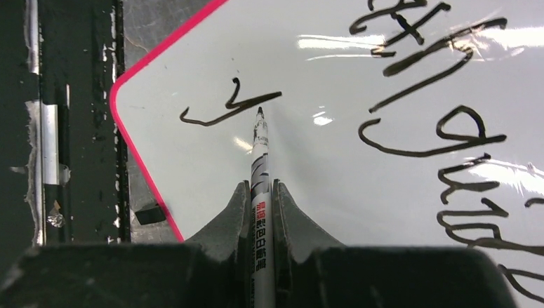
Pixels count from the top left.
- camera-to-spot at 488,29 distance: 14.2 centimeters
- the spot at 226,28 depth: 19.2 centimeters
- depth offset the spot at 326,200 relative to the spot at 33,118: -5.5 centimeters
